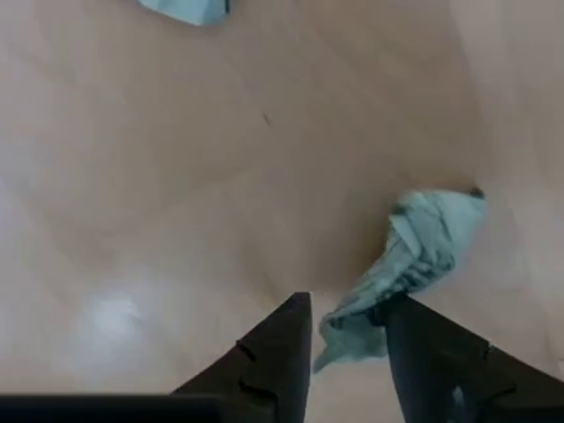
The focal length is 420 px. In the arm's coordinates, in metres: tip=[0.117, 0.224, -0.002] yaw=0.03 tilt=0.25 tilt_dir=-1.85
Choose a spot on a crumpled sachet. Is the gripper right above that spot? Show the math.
Crumpled sachet: at (409, 266)
Spot straight below the gripper: (347, 308)
Offset right in the image ≈ 0.014 m
Offset up in the image ≈ 0.012 m
Image right, in the arm's axes = (cos(yaw), sin(yaw)) = (cos(0.03), sin(0.03)) = (1.000, 0.030)
Image up, in the arm's axes = (-sin(yaw), cos(yaw)) = (-0.030, 1.000)
Move = offset right * image right + offset up * image up = 0.014 * (1.000, 0.030) + 0.012 * (-0.030, 1.000) = (0.014, 0.012) m
New position = tip + move = (0.117, 0.224) + (0.014, 0.012) = (0.131, 0.236) m
Length of the move = sqrt(0.014^2 + 0.012^2) = 0.018 m
Lined up (within 0.02 m)? 0.018 < 0.02, so yes
